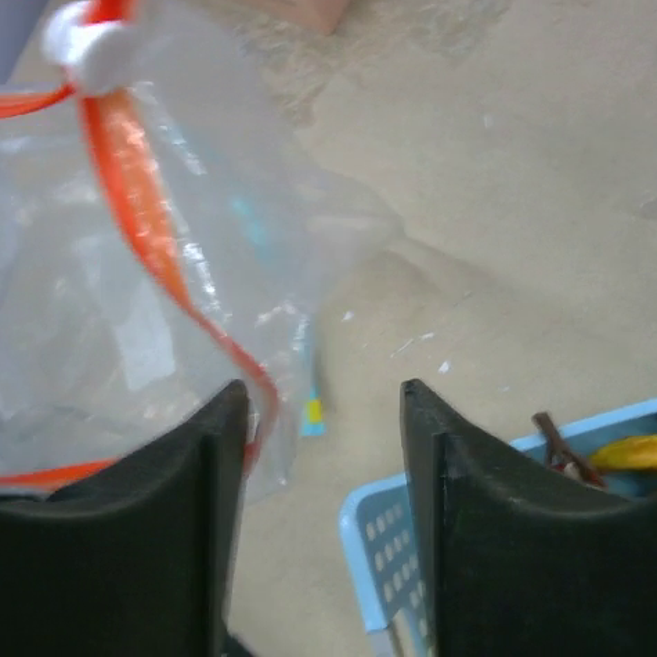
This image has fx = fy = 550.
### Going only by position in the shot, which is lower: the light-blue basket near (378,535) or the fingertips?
the light-blue basket near (378,535)

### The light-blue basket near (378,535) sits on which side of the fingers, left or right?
right

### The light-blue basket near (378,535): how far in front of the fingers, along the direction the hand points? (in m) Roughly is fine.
0.01

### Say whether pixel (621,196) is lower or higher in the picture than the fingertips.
higher

